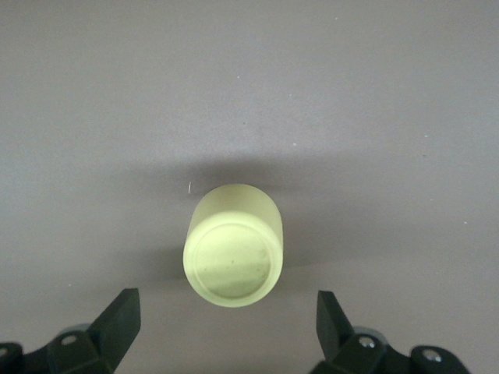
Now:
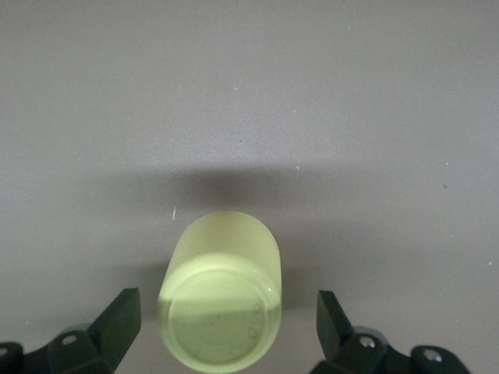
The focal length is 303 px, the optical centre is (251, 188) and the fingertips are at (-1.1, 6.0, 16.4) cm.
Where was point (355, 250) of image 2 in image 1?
[349, 218]
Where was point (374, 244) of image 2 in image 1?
[365, 211]
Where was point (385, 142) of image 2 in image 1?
[371, 119]
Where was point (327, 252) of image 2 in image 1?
[324, 222]
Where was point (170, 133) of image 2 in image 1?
[183, 118]
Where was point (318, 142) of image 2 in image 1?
[312, 121]
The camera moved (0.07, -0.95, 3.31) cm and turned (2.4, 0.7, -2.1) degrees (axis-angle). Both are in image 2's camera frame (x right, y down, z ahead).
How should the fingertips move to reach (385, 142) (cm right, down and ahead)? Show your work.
In image 1: (371, 119)
Lens distortion: small
Without the rotation = (371, 119) rotated by (-2.4, -0.7, 2.1) degrees = (368, 137)
Disparity in x = 368 - 385 = -17 px
Pixels from centre = 368 - 251 = 117 px
Depth = (focal length * move right - pixels from centre * move ahead) / disparity = (303 * 0.07 - 117 * 3.31) / (-17) = (21.21 - 387.27) / (-17) = -366.06 / (-17) = 21.5 cm
Right of the camera = (x - centre x) * depth / focal length = (385 - 251) * 21.5 / 303 = 9.5 cm
Down from the camera = (y - centre y) * depth / focal length = (142 - 188) * 21.5 / 303 = -3.3 cm
Offset = (right, down, depth) - fingertips = (9.5, -3.3, 21.5) - (-1.1, 6.0, 16.4) = (10.6, -9.3, 5.1) cm
Would the fingertips close on that exact spot? no
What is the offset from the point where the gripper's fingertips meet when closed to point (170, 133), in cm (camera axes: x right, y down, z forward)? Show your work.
In image 1: (183, 118)
Lens distortion: small
Without the rotation = (183, 118) rotated by (-2.4, -0.7, 2.1) degrees = (182, 129)
Disparity in x = 182 - 170 = 12 px
Pixels from centre = 182 - 251 = -69 px
Depth = (focal length * move right - pixels from centre * move ahead) / disparity = (303 * 0.07 - (-69) * 3.31) / 12 = (21.21 - (-228.39)) / 12 = 249.6 / 12 = 20.8 cm
Right of the camera = (x - centre x) * depth / focal length = (170 - 251) * 20.8 / 303 = -5.6 cm
Down from the camera = (y - centre y) * depth / focal length = (133 - 188) * 20.8 / 303 = -3.8 cm
Offset = (right, down, depth) - fingertips = (-5.6, -3.8, 20.8) - (-1.1, 6.0, 16.4) = (-4.5, -9.8, 4.4) cm
Would the fingertips close on that exact spot? no
